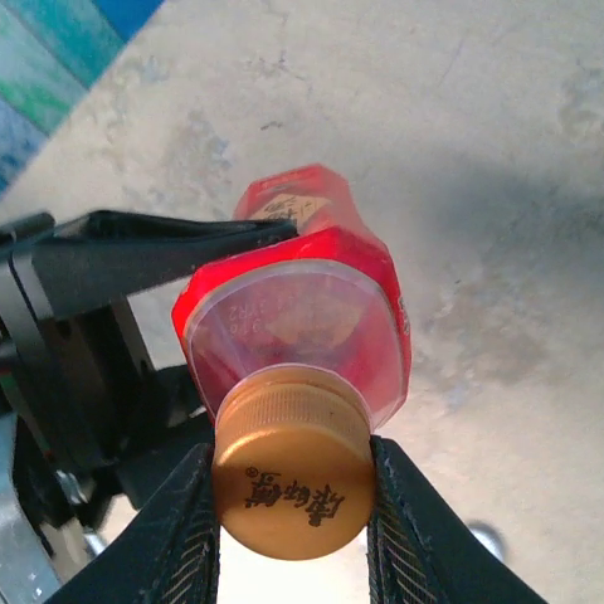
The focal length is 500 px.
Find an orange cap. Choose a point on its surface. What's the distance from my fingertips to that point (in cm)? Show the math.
Where the fingertips would meet: pixel (295, 467), depth ≈ 9.6 cm
Orange cap: pixel (292, 464), depth ≈ 8.4 cm
Forward = object depth − fingertip depth = 8.4 − 9.6 = -1.2 cm
Right of the fingertips ≈ -0.1 cm
Down from the fingertips ≈ -0.4 cm
Straight-line distance = √(forward² + right² + down²) = √((-1.2)² + (-0.1)² + (-0.4)²) = 1.3 cm
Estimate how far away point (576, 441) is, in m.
0.306
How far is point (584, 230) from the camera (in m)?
0.345
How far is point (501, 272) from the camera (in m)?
0.355
